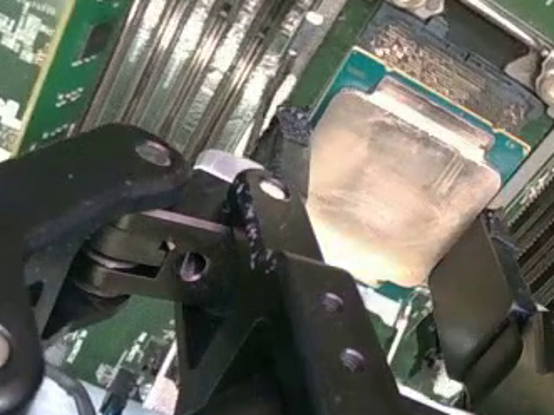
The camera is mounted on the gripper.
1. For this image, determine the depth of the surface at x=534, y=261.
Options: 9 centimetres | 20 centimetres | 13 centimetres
20 centimetres
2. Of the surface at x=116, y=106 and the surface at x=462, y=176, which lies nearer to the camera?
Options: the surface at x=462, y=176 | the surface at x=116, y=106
the surface at x=462, y=176
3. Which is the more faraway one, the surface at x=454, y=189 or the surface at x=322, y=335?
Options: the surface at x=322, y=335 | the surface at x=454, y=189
the surface at x=454, y=189
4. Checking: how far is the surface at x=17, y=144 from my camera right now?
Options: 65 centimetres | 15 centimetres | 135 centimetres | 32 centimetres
15 centimetres
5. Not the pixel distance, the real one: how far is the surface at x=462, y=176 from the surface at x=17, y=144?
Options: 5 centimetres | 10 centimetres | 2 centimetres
10 centimetres
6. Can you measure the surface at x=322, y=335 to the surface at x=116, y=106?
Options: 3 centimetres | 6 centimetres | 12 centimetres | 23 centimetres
12 centimetres
